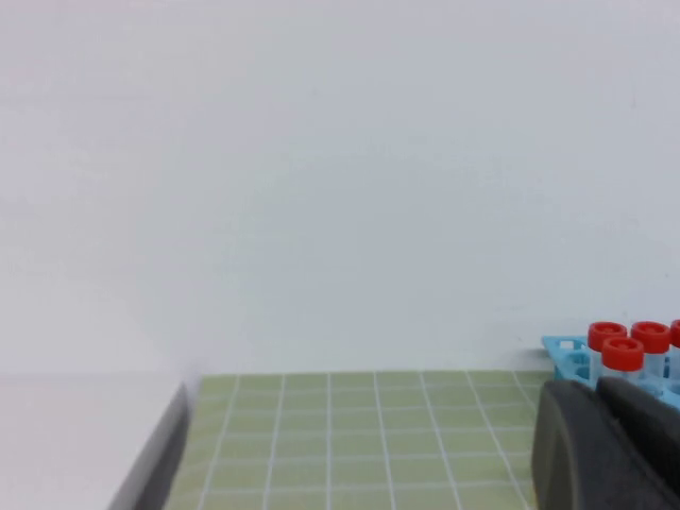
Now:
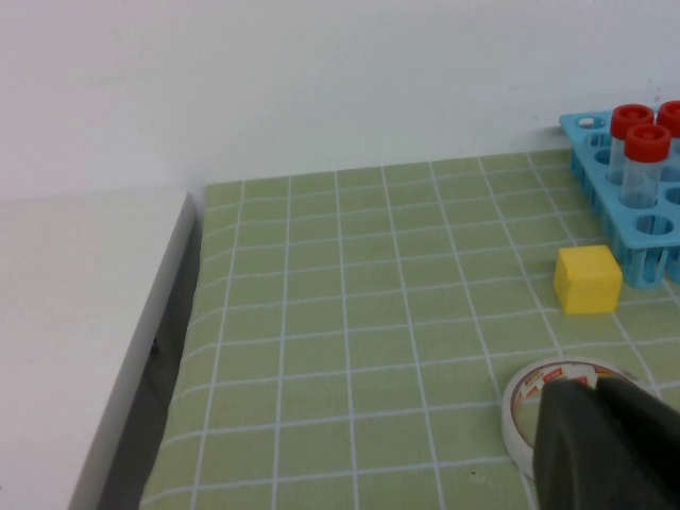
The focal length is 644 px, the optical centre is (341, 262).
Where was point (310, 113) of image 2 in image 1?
[310, 314]
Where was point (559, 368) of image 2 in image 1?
out of view
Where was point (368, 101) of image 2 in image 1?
[364, 308]
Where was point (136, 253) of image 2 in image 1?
[122, 433]
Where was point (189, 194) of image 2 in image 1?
[183, 384]
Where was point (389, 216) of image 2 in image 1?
[378, 416]
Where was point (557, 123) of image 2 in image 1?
[539, 345]
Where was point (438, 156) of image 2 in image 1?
[428, 367]
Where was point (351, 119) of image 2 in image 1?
[347, 323]
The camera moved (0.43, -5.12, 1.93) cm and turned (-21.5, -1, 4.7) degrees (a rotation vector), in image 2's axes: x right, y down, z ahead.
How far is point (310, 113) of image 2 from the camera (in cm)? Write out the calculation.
In image 1: (310, 314)
Lens distortion: small
With the camera's turn undone = (310, 314) rotated by (21.5, 1, -4.7) degrees = (315, 69)
Parallax in y = 69 - 113 = -44 px
Pixels from centre = 69 - 262 = -193 px
Depth = (focal length * move down - pixels from centre * move ahead) / parallax = (644 * (-5.12) - (-193) * 1.93) / (-44) = (-3297.28 - (-372.49)) / (-44) = -2924.79 / (-44) = 66.5 cm
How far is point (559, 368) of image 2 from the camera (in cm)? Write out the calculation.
In image 1: out of view, so can't triangulate
Depth: about 43.2 cm
